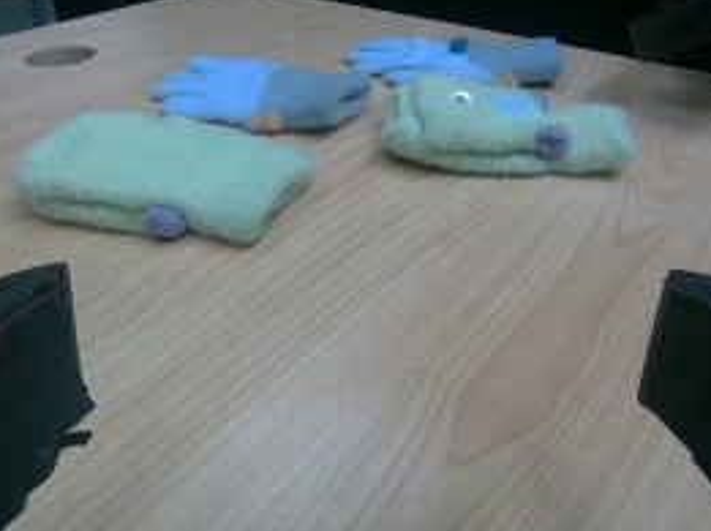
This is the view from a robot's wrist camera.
Operator: Depth reading at the mitten at pixel column 134, row 172? Roughly is fine. Answer in a sentence.
Robot: The mitten at pixel column 134, row 172 has a depth from the camera of 23cm.
Operator: How far do you reckon the mitten at pixel column 134, row 172 is from the blue glove at pixel column 262, row 96? Roughly is fine. Answer in a sentence.
Robot: The vector from the mitten at pixel column 134, row 172 to the blue glove at pixel column 262, row 96 has a length of 11cm.
Operator: Find the distance between the small purple knitted bobble at pixel column 167, row 224 and the camera. Roughly is fine. Answer in a sentence.
Robot: From the lens, the small purple knitted bobble at pixel column 167, row 224 is about 22cm away.
Operator: Please tell me how long the mitten at pixel column 134, row 172 is. Roughly is fine. Answer in a sentence.
Robot: The object referred to as the mitten at pixel column 134, row 172 is roughly 11cm long.
